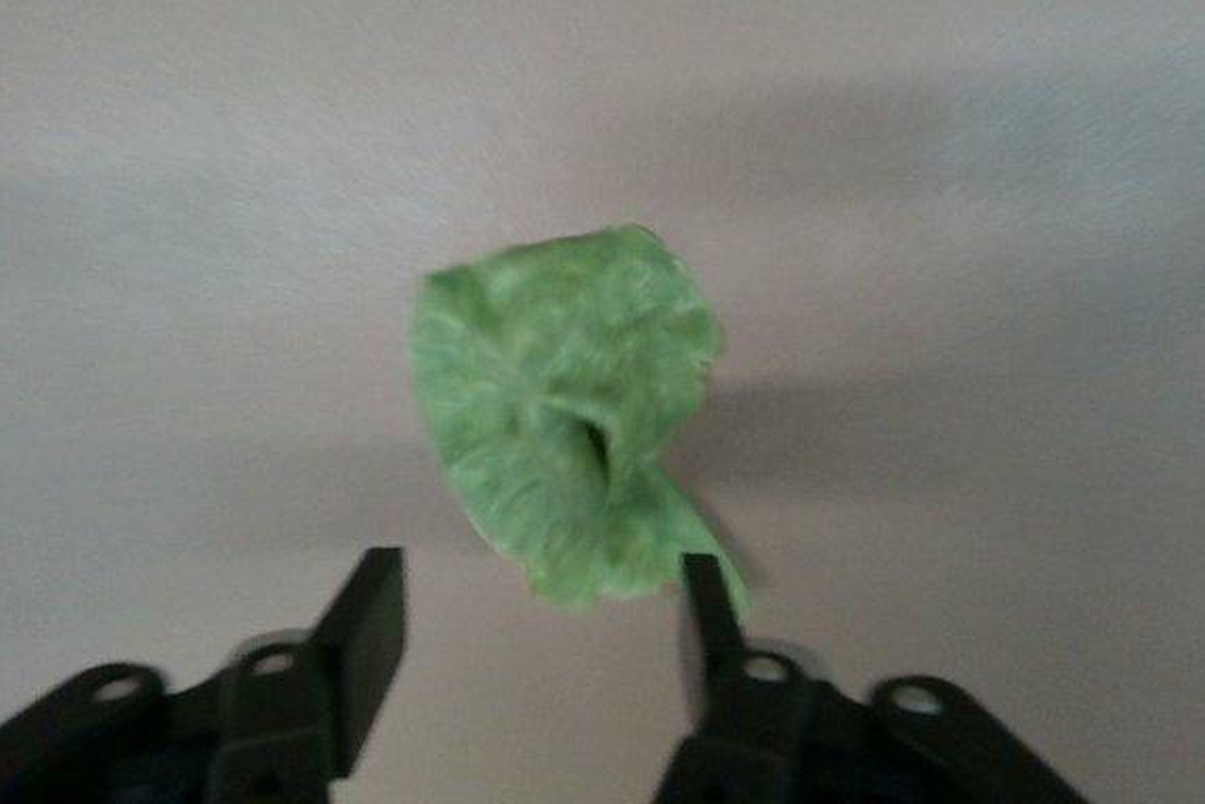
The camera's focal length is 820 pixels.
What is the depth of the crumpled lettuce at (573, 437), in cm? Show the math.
Physical size ≈ 11.3 cm
Endpoints: (554, 240), (589, 602)
Apparent size = sqrt((589 - 554)^2 + (602 - 240)^2) = 364 px
Depth = focal length * physical size / apparent size = 820 * 11.3 / 364 = 25.5 cm
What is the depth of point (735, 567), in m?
0.254
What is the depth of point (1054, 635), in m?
0.253
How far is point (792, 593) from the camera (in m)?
0.255
